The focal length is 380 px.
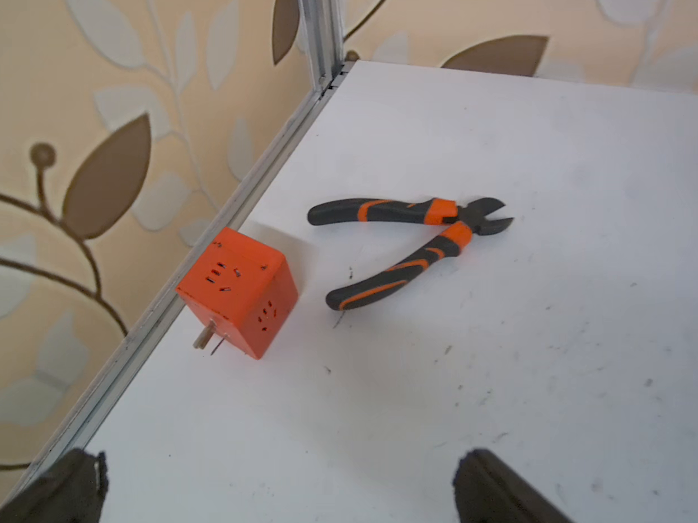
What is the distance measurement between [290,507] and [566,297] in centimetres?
22.4

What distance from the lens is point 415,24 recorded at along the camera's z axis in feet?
1.470

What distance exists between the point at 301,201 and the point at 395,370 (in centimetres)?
17.1

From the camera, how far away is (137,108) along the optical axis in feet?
0.916

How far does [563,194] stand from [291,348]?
246mm

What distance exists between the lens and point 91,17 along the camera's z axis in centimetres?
22.7

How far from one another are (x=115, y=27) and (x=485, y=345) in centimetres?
33.5

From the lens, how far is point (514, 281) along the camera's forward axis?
298mm

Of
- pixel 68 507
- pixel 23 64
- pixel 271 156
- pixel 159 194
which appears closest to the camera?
pixel 68 507

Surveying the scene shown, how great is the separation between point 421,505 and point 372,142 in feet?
0.966

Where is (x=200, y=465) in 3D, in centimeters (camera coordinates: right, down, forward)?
(-10.0, 12.7, 23.8)

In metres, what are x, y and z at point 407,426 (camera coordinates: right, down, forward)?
(0.034, 0.097, 0.248)

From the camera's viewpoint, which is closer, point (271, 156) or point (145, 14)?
point (145, 14)

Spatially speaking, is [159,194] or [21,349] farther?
[159,194]

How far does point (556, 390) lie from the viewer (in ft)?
0.842

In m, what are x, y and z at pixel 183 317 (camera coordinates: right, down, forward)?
(-0.141, 0.044, 0.297)

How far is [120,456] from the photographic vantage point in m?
0.242

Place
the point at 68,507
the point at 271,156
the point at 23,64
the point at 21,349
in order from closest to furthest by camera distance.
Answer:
1. the point at 68,507
2. the point at 23,64
3. the point at 21,349
4. the point at 271,156

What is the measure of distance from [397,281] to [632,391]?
14.4 cm

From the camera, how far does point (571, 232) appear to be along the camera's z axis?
317 millimetres

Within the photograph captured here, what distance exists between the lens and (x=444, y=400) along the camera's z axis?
10.05 inches

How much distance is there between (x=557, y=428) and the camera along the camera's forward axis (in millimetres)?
245

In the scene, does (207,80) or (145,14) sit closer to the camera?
(145,14)
